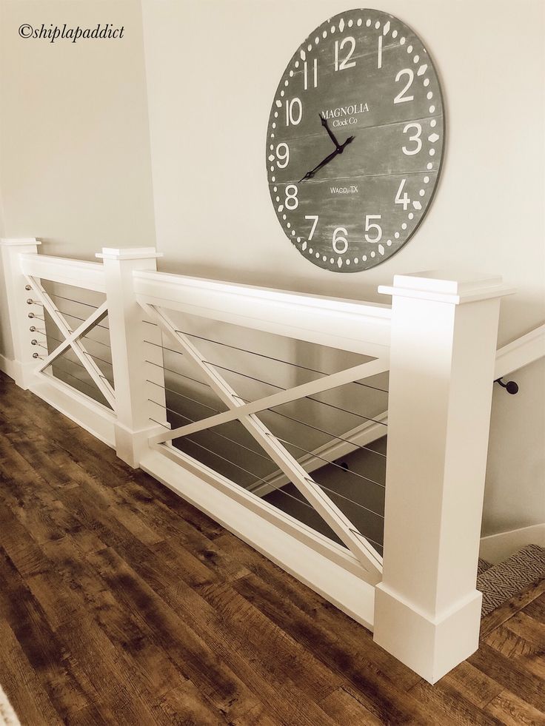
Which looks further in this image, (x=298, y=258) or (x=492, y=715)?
(x=298, y=258)

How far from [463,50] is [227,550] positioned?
193 centimetres

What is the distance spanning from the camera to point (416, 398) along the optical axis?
4.22ft

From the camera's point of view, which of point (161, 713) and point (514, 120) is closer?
point (161, 713)

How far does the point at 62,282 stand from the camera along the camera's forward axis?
2.88m

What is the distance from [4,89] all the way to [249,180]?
137 cm

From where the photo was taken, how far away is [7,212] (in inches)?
130

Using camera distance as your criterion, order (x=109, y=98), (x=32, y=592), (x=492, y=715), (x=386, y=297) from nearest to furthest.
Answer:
(x=492, y=715) → (x=32, y=592) → (x=386, y=297) → (x=109, y=98)

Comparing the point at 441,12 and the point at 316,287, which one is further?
the point at 316,287

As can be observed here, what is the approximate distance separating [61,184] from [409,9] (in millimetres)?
2106

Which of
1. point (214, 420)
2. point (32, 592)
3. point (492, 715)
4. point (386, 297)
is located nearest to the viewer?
point (492, 715)

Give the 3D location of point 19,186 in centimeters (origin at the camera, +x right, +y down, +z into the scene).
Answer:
(-139, -97, 331)

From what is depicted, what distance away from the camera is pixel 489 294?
1209 millimetres

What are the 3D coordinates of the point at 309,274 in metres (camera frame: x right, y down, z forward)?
(0.19, -0.45, 3.04)

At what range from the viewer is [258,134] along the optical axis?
10.4 feet

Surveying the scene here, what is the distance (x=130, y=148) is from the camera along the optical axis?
377cm

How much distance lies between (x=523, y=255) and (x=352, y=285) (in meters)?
0.86

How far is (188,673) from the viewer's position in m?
1.37

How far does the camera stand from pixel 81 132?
3510 mm

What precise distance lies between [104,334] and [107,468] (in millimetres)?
1462

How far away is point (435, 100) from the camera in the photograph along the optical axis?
2.29 m

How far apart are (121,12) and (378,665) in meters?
3.71

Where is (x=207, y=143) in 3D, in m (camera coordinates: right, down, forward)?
(-0.37, -1.27, 3.49)
